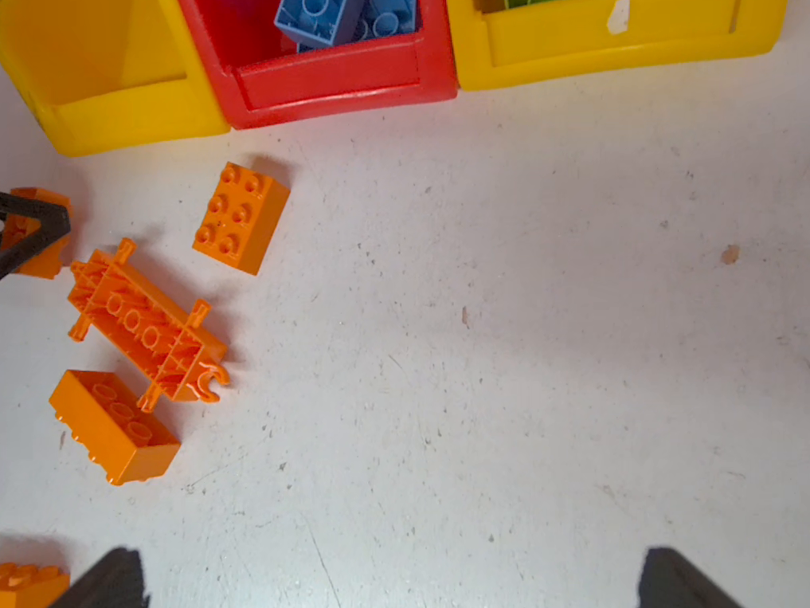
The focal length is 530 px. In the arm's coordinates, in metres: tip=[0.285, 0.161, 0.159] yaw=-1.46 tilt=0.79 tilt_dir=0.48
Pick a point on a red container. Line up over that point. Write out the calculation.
Red container: pixel (337, 87)
Going straight down, the gripper lands at: (500, 488)
Offset right in the picture: about -0.060 m
Offset up in the picture: about 0.170 m
Picture right, in the arm's axes = (cos(yaw), sin(yaw)) = (cos(-1.46), sin(-1.46)) = (0.111, -0.994)
Picture up, in the arm's axes = (-sin(yaw), cos(yaw)) = (0.994, 0.111)
Move = offset right * picture right + offset up * picture up = -0.060 * (0.111, -0.994) + 0.170 * (0.994, 0.111) = (0.162, 0.079) m
Target = tip + move = (0.285, 0.161) + (0.162, 0.079) = (0.447, 0.240) m
Distance to move = sqrt(0.162^2 + 0.079^2) = 0.180 m
Lined up already (within 0.02 m)? 0.180 >= 0.02, so no
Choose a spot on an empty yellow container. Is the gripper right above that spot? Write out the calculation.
Empty yellow container: pixel (113, 119)
Going straight down, the gripper lands at: (500, 488)
Offset right in the picture: about -0.193 m
Offset up in the picture: about 0.180 m
Picture right, in the arm's axes = (cos(yaw), sin(yaw)) = (cos(-1.46), sin(-1.46)) = (0.111, -0.994)
Picture up, in the arm's axes = (-sin(yaw), cos(yaw)) = (0.994, 0.111)
Move = offset right * picture right + offset up * picture up = -0.193 * (0.111, -0.994) + 0.180 * (0.994, 0.111) = (0.157, 0.212) m
Target = tip + move = (0.285, 0.161) + (0.157, 0.212) = (0.442, 0.373) m
Distance to move = sqrt(0.157^2 + 0.212^2) = 0.264 m
Lined up (within 0.02 m)? 0.264 >= 0.02, so no
